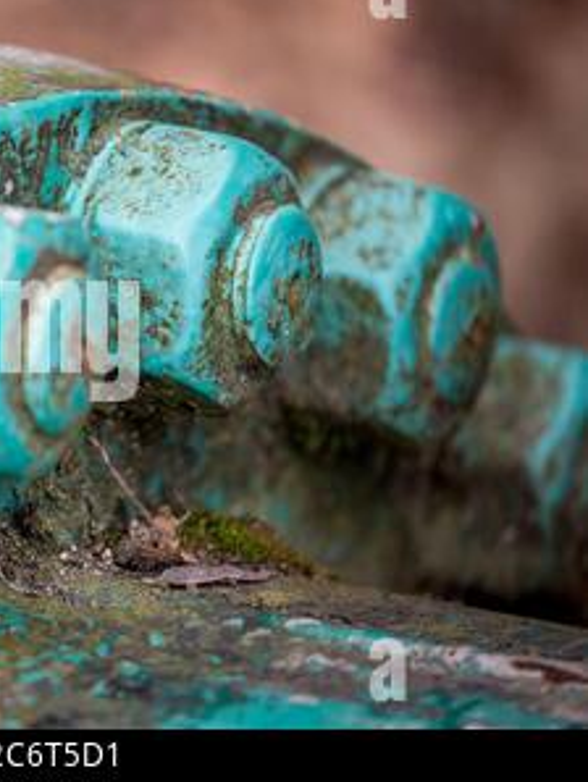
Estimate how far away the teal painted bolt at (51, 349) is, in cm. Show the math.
Edge pixels: (52, 268), (60, 434)
Physical size ≈ 2.4 cm
Apparent size = sqrt((60 - 52)^2 + (434 - 268)^2) = 166 px
Focal length ≈ 3680 px
Distance = focal length * physical size / apparent size = 3680 * 2.4 / 166 = 53.2 cm
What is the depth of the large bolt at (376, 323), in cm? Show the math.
Edge pixels: (428, 184), (383, 431)
Physical size ≈ 4.4 cm
Apparent size = sqrt((428 - 383)^2 + (431 - 184)^2) = 251 px
Distance = focal length * physical size / apparent size = 3680 * 4.4 / 251 = 64.5 cm
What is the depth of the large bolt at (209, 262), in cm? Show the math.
Edge pixels: (207, 130), (209, 400)
Physical size ≈ 4.3 cm
Apparent size = sqrt((209 - 207)^2 + (400 - 130)^2) = 270 px
Distance = focal length * physical size / apparent size = 3680 * 4.3 / 270 = 58.6 cm
